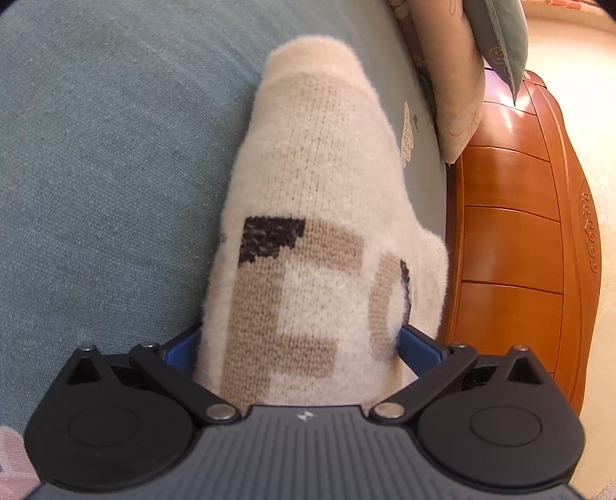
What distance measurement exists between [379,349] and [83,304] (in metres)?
0.12

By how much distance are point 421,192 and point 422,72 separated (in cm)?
34.9

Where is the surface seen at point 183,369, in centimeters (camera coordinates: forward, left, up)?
(10.0, 4.8, -4.4)

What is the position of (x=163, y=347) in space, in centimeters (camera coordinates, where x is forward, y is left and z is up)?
(9.5, 5.3, -3.3)

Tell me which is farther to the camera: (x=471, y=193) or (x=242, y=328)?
(x=471, y=193)

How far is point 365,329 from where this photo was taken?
0.11m

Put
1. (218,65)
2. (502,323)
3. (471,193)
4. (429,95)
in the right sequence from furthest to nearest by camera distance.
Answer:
1. (471,193)
2. (502,323)
3. (429,95)
4. (218,65)

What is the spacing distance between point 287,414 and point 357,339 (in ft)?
0.16

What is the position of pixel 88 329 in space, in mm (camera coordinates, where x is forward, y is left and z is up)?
(82, 80, -26)

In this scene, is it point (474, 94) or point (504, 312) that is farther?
point (504, 312)

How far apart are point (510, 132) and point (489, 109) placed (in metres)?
0.14

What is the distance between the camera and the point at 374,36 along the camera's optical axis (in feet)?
0.97

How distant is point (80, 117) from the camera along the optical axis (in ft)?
0.23

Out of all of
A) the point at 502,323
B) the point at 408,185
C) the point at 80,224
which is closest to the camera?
the point at 80,224

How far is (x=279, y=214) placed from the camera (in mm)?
101

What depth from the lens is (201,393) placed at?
68 millimetres

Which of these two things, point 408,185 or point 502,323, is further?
point 502,323

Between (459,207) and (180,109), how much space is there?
36.12 inches

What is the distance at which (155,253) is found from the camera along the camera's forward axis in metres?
0.11

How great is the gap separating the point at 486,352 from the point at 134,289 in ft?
2.88

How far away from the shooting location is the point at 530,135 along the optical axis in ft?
2.60

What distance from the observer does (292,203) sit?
102mm

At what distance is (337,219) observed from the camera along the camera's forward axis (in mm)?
105
